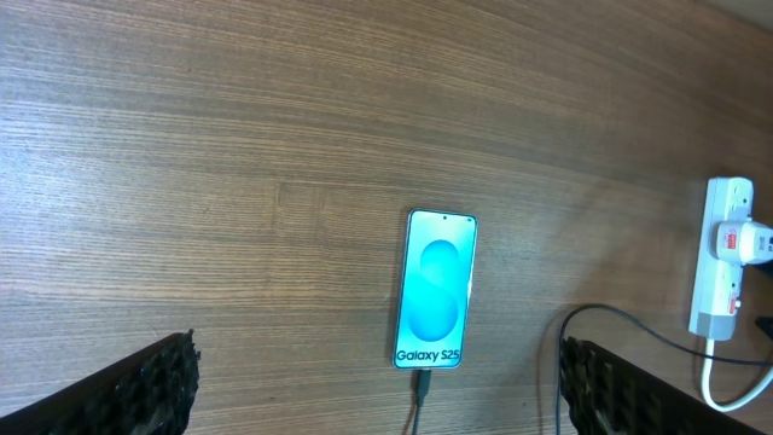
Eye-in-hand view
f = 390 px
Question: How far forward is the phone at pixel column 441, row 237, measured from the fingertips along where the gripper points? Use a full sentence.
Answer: Measured along the approach axis, the fingertips are short of the phone at pixel column 441, row 237 by 24.8 cm.

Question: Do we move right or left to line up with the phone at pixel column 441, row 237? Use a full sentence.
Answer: To reach the phone at pixel column 441, row 237, the hand has to go right.

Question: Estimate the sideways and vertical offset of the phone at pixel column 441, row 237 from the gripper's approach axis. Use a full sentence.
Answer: The alignment correction needed for the phone at pixel column 441, row 237 in the gripper frame is 5.0 cm to the right and 10.3 cm down.

